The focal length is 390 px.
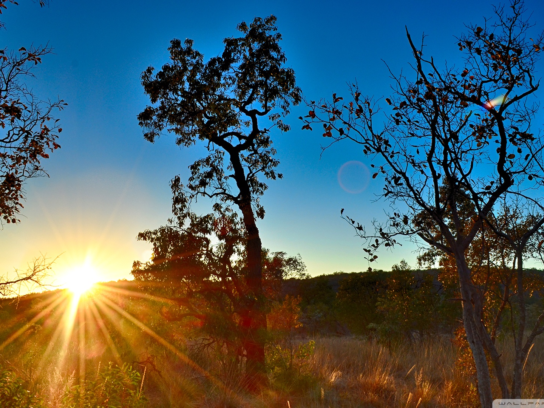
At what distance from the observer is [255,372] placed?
10595 mm

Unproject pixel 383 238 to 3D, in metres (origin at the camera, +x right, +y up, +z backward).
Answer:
(1.78, -0.55, -6.28)

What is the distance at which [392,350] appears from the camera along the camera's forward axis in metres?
17.4

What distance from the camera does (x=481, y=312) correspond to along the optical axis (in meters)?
6.26

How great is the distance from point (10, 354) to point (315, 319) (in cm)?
2435

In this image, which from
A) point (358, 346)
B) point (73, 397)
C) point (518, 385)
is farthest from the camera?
point (358, 346)

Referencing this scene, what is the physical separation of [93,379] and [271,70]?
9.77m

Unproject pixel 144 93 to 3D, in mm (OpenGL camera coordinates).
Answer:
(-4013, 3494, -12163)

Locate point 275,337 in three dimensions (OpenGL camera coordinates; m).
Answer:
(0.11, -3.87, -11.32)

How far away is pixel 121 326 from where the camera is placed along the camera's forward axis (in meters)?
15.2

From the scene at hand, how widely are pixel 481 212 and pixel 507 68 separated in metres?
2.28

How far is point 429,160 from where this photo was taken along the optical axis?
6284mm

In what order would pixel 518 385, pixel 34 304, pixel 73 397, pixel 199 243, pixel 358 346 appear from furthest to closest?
pixel 34 304, pixel 358 346, pixel 199 243, pixel 518 385, pixel 73 397

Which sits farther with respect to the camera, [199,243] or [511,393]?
[199,243]

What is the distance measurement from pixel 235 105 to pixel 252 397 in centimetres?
812

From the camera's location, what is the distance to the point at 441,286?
1327 centimetres

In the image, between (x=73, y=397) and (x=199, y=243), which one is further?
(x=199, y=243)

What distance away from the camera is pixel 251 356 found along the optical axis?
1074 cm

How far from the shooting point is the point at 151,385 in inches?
422

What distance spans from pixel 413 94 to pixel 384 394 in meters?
7.88

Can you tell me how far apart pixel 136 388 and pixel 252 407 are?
2.70 metres

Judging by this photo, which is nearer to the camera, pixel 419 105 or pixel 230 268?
pixel 419 105

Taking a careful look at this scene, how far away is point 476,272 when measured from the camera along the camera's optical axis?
9756 mm
